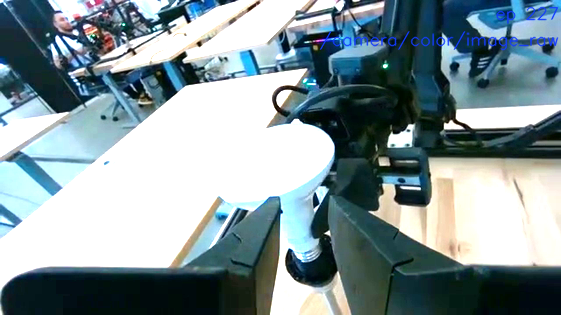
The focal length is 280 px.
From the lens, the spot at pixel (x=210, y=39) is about 2.38 meters away.
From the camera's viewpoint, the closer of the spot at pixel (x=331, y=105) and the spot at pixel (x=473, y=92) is the spot at pixel (x=331, y=105).
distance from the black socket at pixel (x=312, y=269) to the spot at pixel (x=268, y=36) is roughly 1.85 meters
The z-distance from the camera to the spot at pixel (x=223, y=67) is 3.47 meters.
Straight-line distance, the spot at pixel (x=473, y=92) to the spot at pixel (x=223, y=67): 2.63 meters.
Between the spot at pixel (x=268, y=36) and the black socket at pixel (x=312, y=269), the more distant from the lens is the spot at pixel (x=268, y=36).
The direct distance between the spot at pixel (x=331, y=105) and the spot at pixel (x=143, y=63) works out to 2.42 meters.
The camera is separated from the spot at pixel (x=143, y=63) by 2.26 meters.
